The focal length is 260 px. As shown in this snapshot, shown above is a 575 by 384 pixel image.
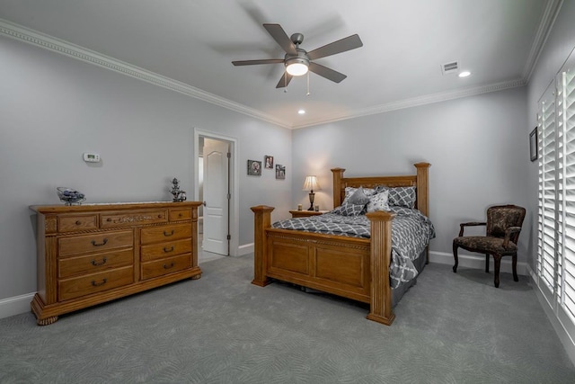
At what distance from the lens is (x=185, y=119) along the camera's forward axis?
383cm

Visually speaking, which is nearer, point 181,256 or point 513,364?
point 513,364

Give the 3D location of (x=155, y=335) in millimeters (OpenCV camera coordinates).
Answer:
(-1042, 1138, 2051)

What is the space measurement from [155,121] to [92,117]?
724 millimetres

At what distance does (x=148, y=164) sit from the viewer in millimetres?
3408

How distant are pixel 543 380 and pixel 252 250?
4.00m

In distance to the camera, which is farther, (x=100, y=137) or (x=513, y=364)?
(x=100, y=137)

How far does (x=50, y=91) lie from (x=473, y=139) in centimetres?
531

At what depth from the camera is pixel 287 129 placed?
18.7 feet

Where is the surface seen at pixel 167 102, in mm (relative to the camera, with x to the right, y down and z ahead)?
(-1673, -1241, 3613)

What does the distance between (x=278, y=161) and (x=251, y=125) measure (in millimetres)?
989

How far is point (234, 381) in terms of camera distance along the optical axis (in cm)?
156

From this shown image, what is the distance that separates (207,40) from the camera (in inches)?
103

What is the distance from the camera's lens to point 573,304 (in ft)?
5.55

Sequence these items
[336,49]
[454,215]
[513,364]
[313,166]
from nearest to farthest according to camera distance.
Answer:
[513,364] < [336,49] < [454,215] < [313,166]

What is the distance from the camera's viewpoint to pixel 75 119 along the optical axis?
279 cm

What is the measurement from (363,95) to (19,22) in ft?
13.3

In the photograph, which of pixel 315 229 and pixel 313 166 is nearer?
pixel 315 229

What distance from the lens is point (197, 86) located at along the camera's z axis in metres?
3.82

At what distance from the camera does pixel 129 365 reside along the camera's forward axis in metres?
1.71

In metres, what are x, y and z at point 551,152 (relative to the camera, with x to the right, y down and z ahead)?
(2.38, -0.36, 2.34)

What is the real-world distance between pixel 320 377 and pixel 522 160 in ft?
12.8

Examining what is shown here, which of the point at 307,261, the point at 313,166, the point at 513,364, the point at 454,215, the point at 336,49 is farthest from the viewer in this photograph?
the point at 313,166
